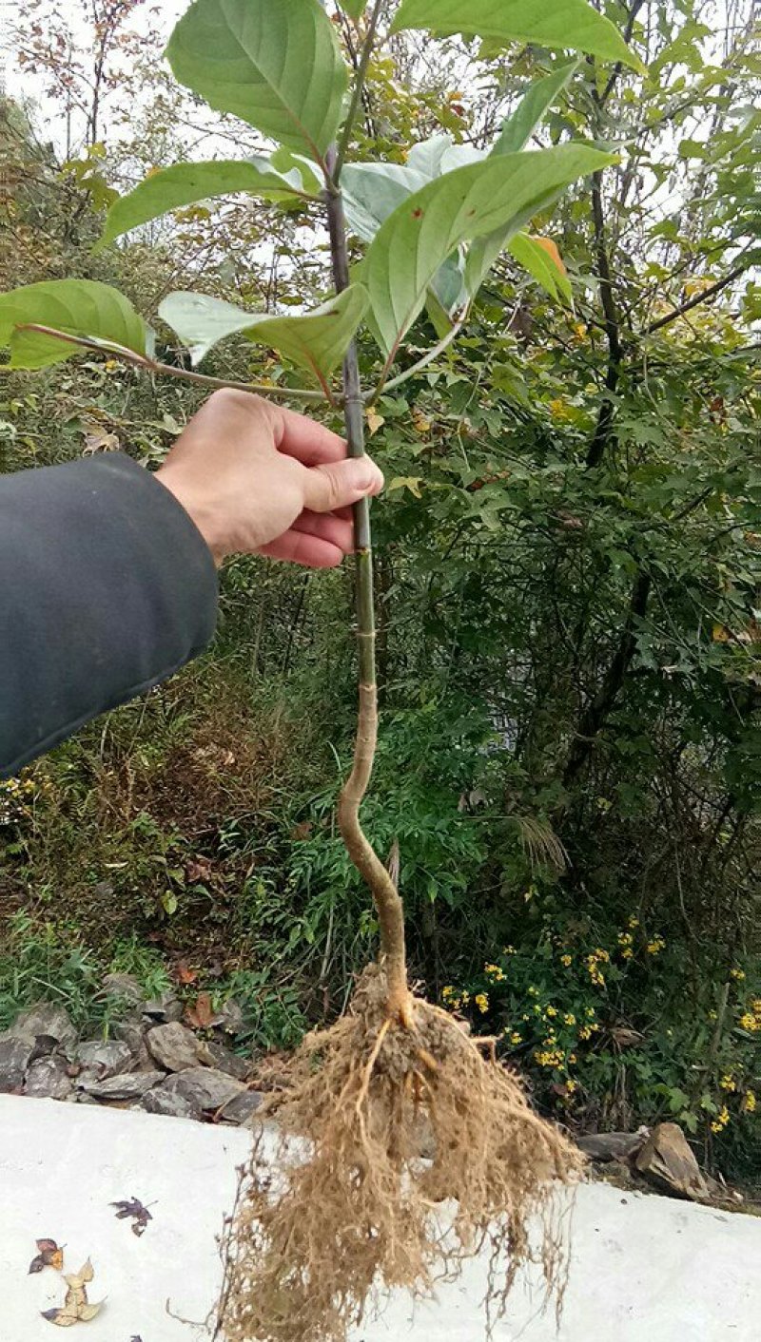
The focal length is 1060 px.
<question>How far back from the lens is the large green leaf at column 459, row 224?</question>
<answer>~0.638 metres.</answer>
